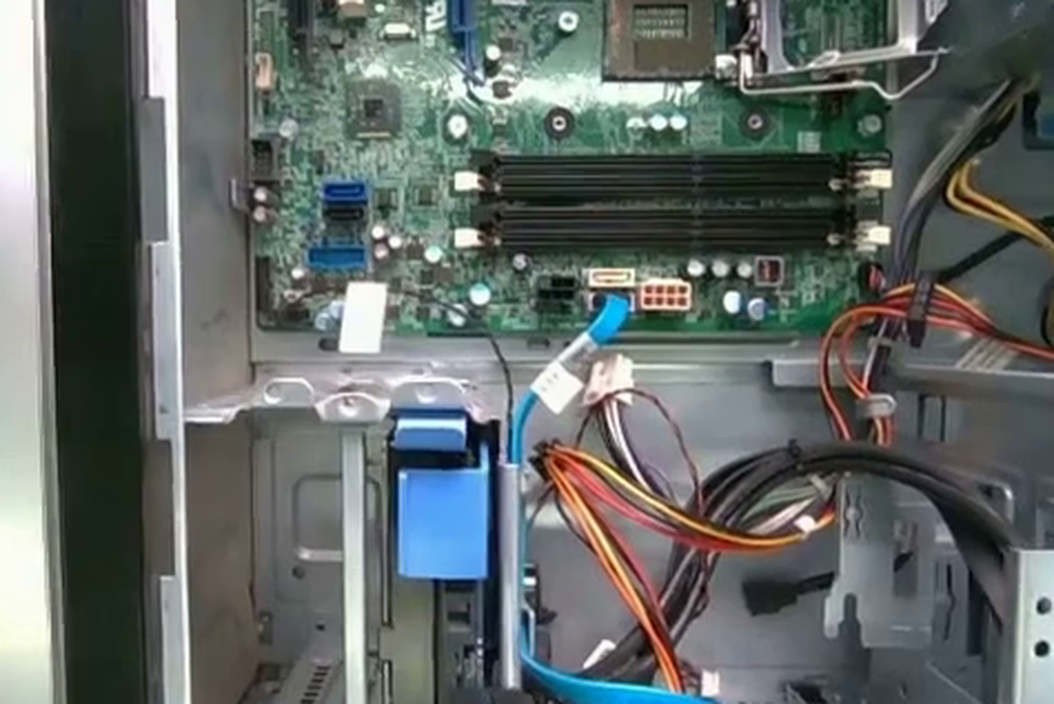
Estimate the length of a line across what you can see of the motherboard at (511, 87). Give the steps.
True size ≈ 23.8 cm
Edge pixels: (252, 85), (878, 90)
Size in pixels = √((878 - 252)² + (90 - 85)²) = 626 px
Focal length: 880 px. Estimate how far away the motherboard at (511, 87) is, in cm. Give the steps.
Depth = focal length × true size / size in pixels = 880 × 23.8 / 626 = 33.5 cm
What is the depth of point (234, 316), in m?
0.33
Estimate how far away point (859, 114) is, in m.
0.33
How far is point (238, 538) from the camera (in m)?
0.34
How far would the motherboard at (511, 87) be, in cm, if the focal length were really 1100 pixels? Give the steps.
Depth = focal length × true size / size in pixels = 1100 × 23.8 / 626 = 41.8 cm
